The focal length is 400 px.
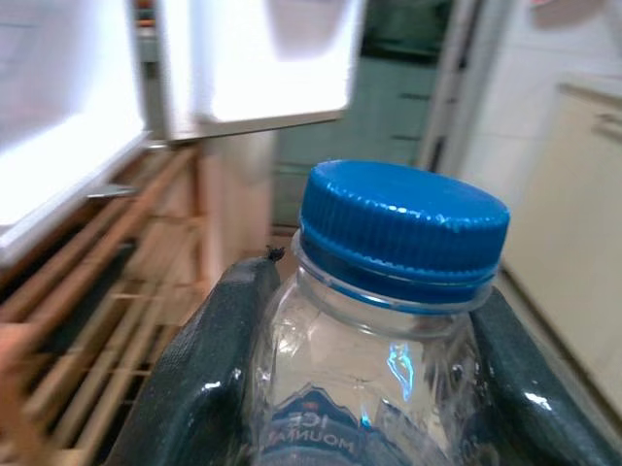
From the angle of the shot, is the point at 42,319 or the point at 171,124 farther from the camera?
the point at 171,124

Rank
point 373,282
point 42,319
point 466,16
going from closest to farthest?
point 373,282 < point 42,319 < point 466,16

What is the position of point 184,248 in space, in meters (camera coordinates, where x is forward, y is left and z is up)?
(0.752, 0.252, -0.031)

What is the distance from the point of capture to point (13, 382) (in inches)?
10.96

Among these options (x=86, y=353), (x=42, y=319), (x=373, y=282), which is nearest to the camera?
(x=373, y=282)

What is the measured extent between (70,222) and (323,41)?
1.689ft

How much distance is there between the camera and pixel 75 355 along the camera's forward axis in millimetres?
479

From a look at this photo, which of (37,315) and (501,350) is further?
(37,315)

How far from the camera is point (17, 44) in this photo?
541 millimetres

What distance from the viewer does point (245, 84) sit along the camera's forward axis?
0.66 m

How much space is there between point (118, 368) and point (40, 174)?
253mm

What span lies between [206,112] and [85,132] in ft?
0.57

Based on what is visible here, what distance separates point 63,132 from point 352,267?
627 millimetres

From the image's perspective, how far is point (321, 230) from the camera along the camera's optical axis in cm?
6.2

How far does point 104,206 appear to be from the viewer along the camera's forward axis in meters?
0.49

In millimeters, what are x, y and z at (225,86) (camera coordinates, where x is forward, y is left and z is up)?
(636, 146, 233)

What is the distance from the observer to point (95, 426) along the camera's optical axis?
0.42m

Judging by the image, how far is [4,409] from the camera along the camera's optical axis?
0.28 metres

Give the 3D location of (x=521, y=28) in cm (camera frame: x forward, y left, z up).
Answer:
(106.8, -55.3, 55.0)

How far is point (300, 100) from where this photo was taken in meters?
0.71

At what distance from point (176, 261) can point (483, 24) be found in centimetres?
106.6

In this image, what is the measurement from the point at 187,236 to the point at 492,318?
77.3cm

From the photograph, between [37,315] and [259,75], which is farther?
[259,75]
